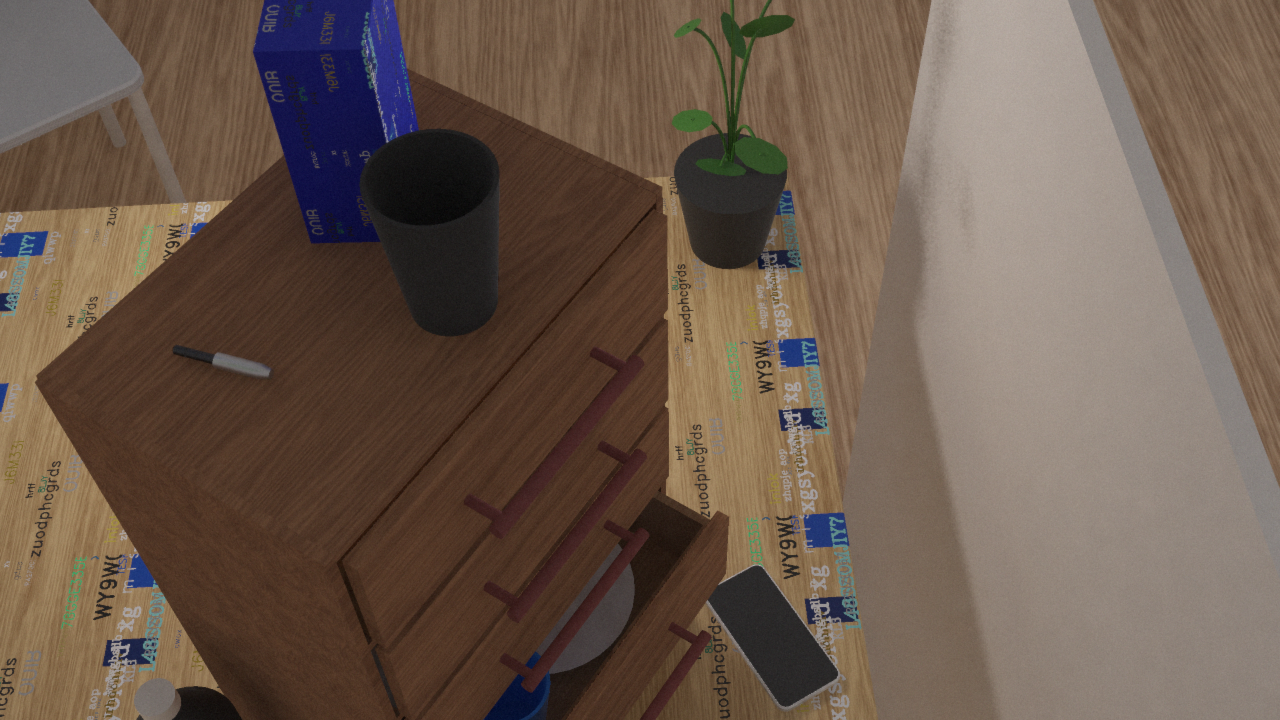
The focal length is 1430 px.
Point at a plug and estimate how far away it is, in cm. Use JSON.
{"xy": [227, 362], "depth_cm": 88.7}
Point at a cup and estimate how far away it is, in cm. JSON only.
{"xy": [448, 253], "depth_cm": 83.3}
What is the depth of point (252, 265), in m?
0.948
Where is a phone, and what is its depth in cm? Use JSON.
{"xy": [772, 638], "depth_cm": 140.4}
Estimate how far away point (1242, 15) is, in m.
3.294
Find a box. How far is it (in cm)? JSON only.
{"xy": [333, 102], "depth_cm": 85.8}
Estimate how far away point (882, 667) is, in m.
2.173
